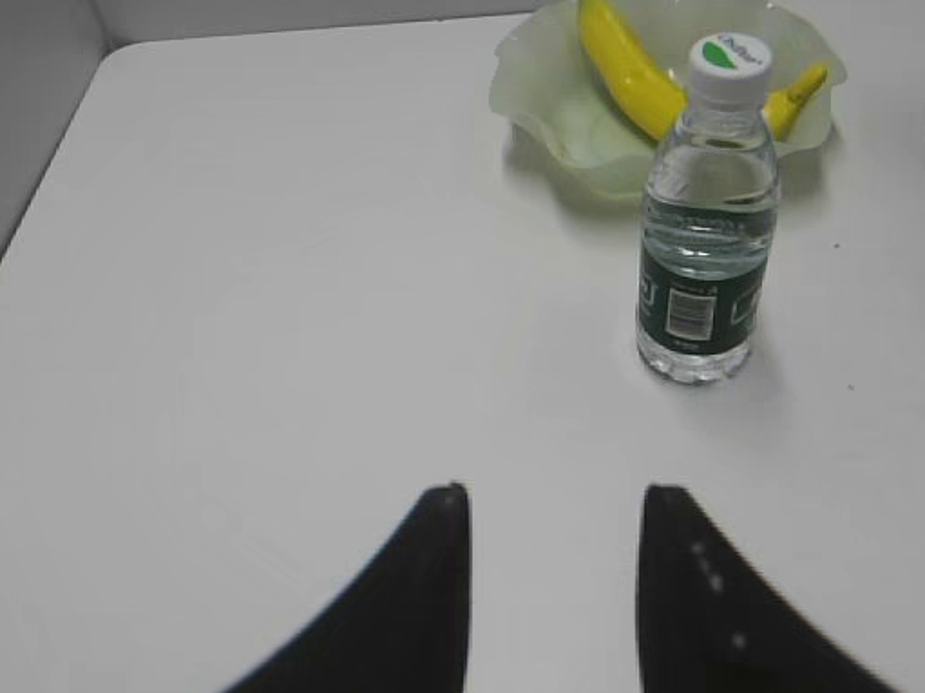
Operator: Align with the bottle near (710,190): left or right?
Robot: right
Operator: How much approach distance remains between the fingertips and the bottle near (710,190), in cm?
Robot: 25.5
